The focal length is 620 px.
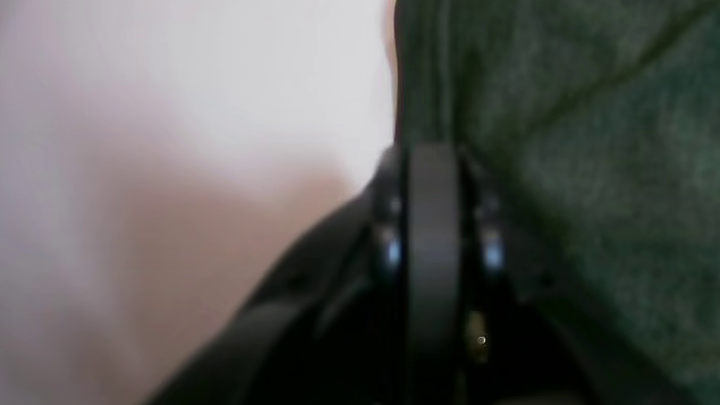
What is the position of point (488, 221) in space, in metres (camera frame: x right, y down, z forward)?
(0.021, 0.003, 0.099)

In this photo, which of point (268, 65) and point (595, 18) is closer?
point (595, 18)

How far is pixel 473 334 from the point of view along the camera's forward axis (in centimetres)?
10.3

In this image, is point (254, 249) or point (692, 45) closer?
point (692, 45)

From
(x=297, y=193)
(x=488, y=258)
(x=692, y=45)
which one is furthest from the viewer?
(x=297, y=193)

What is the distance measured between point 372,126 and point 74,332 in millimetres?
158

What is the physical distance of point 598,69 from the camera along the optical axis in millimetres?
154

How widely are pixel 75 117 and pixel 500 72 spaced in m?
0.195

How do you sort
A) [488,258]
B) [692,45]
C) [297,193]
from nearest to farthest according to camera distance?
1. [488,258]
2. [692,45]
3. [297,193]

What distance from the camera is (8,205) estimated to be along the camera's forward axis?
0.966ft

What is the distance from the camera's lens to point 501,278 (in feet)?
0.290

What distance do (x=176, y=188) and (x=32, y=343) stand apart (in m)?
0.101

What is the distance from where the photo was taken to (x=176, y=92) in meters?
0.253

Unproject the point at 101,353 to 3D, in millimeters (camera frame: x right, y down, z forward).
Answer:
(-104, 61, 261)

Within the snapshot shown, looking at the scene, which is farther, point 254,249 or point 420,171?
point 254,249

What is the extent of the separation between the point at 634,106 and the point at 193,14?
177 millimetres

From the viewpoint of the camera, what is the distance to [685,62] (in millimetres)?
142

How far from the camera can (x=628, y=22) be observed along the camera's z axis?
15.3 centimetres

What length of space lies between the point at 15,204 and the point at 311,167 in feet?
0.503

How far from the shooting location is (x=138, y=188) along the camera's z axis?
260mm

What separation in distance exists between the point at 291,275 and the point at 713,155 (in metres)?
0.106

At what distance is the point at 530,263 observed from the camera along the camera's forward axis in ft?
0.293

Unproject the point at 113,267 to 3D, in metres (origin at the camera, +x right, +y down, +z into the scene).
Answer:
(-0.099, 0.027, 0.263)
